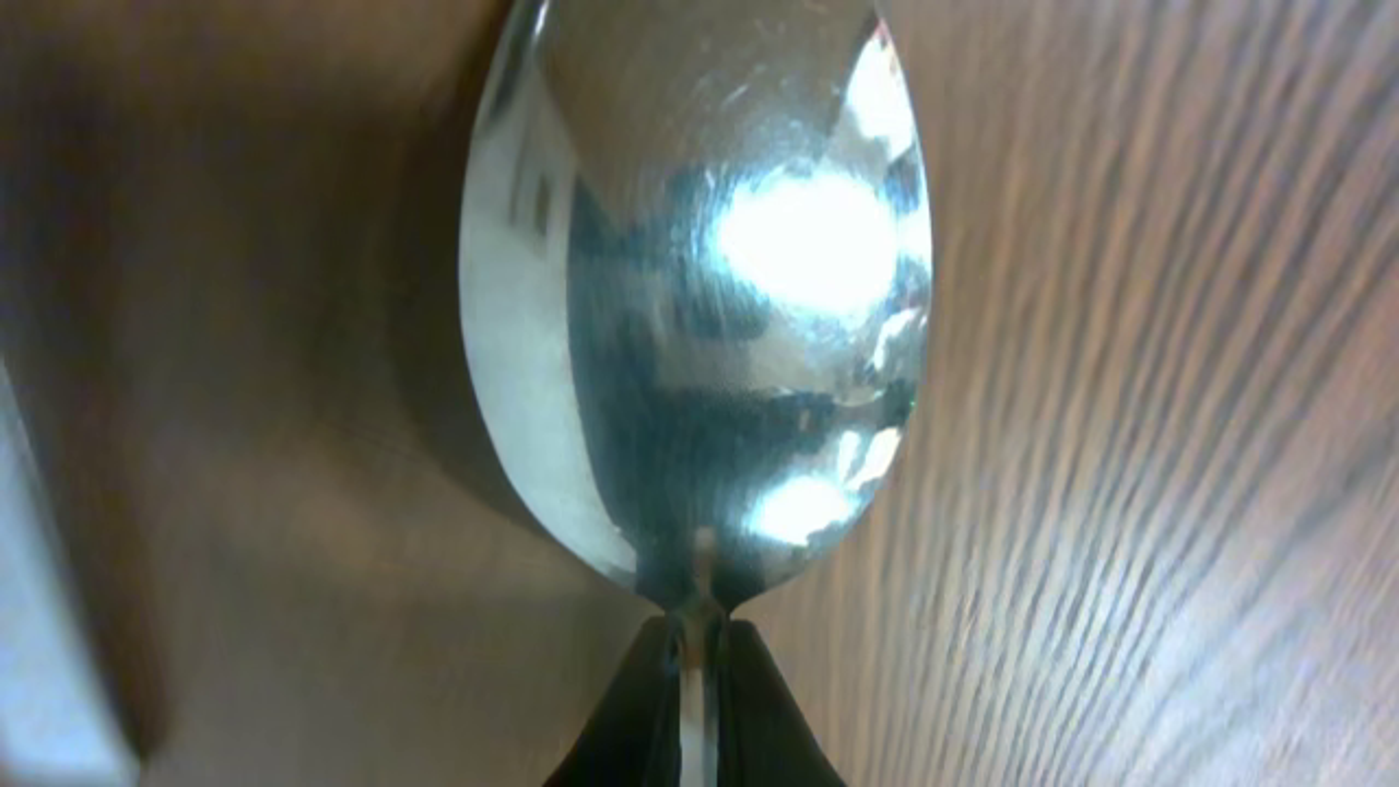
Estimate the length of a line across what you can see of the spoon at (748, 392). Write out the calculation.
Physical span ≈ 4.8 cm
Opposite edges: (477, 392), (914, 392)
Span in pixels = 914 − 477 = 437 px
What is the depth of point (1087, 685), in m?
0.115
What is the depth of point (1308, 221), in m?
0.076
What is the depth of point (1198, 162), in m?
0.073
